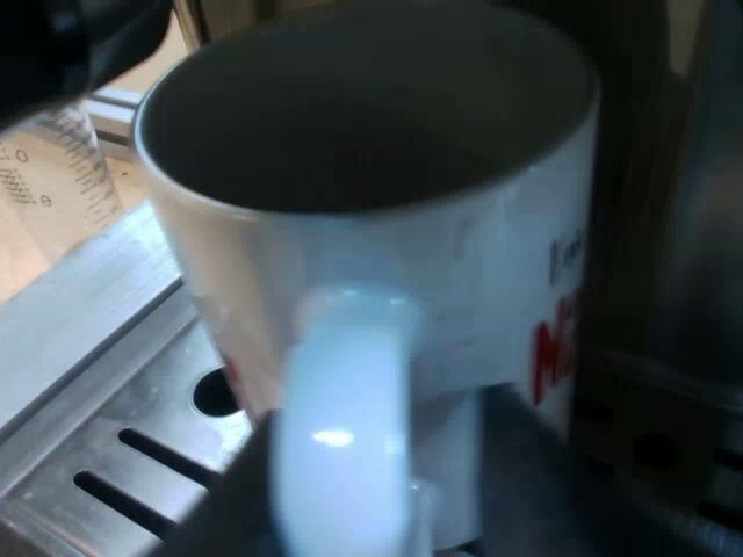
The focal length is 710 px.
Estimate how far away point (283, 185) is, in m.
0.162
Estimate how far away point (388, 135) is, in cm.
16.4
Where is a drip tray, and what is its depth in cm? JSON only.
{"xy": [116, 411], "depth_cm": 20.2}
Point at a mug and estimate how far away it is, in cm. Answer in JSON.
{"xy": [383, 186], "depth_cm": 17.2}
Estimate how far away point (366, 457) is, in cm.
8.2
